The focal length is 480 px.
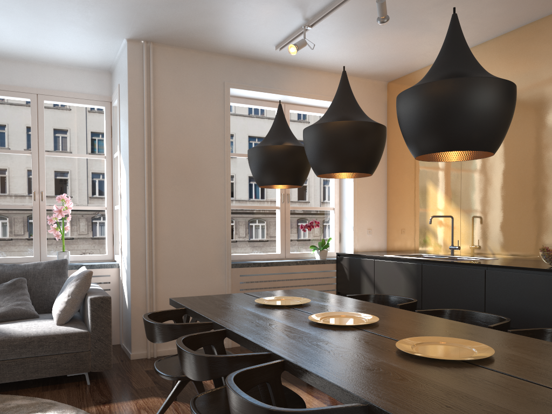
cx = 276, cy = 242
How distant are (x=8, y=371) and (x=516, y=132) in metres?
4.28

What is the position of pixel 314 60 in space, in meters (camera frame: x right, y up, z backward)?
(0.38, 1.78, -4.66)

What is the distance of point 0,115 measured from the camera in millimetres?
52017

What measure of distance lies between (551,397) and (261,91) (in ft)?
13.0

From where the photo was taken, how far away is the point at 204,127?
4.44 meters

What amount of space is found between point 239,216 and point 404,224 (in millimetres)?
47383

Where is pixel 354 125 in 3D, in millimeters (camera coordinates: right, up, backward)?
(356, 534, -2165)

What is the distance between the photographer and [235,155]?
4.86 meters

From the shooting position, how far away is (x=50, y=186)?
53446 mm

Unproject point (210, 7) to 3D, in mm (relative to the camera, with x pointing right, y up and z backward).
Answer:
(-485, 1743, -3528)

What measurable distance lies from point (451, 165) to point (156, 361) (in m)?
3.32

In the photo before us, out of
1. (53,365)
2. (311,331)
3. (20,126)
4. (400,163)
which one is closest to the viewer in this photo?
(311,331)

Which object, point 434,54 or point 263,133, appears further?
point 263,133

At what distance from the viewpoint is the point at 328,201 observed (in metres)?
53.5

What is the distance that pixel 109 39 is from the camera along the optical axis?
411cm

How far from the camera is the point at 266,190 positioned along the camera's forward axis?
52635mm

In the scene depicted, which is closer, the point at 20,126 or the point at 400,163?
the point at 400,163

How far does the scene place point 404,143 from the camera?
516 centimetres

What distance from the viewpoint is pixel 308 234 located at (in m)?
53.1

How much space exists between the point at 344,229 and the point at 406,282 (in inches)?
54.1

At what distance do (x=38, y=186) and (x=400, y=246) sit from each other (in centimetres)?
379

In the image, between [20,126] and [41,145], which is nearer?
[41,145]

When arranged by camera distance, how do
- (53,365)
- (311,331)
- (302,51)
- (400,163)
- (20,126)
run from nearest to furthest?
1. (311,331)
2. (53,365)
3. (302,51)
4. (400,163)
5. (20,126)
